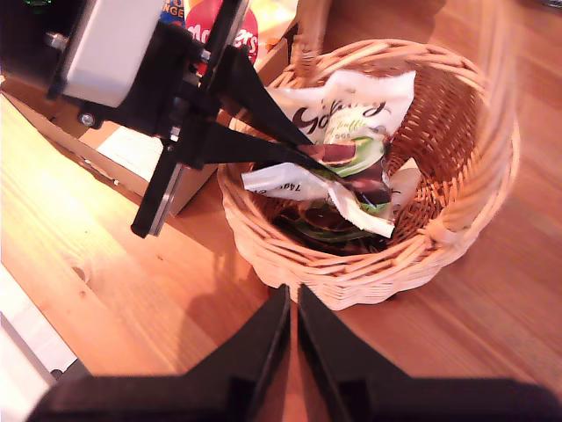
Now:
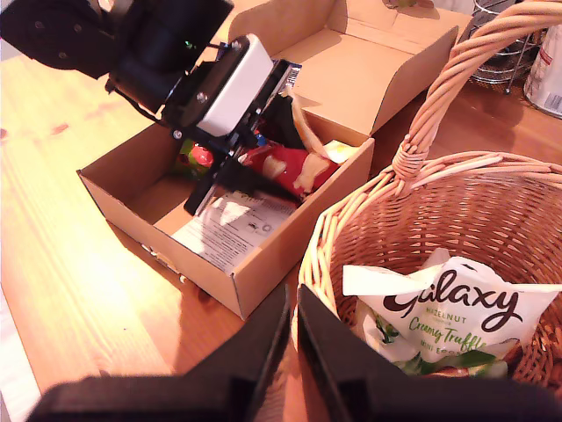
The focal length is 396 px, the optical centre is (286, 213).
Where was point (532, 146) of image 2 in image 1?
[441, 19]
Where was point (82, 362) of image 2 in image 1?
[56, 263]
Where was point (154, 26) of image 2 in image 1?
moved
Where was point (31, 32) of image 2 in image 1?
moved
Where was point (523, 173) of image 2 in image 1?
[406, 57]
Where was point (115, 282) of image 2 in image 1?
[67, 193]
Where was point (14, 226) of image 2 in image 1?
out of view
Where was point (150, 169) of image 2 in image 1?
hidden
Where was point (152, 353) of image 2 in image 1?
[115, 248]
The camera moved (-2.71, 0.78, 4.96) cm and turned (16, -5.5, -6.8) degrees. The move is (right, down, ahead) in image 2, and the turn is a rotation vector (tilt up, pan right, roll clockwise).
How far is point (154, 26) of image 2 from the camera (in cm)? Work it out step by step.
Match in image 1: it moved, so can't triangulate
Estimated depth ≈ 25.3 cm
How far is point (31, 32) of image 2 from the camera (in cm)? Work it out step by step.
Match in image 1: it moved, so can't triangulate
Estimated depth ≈ 25.4 cm
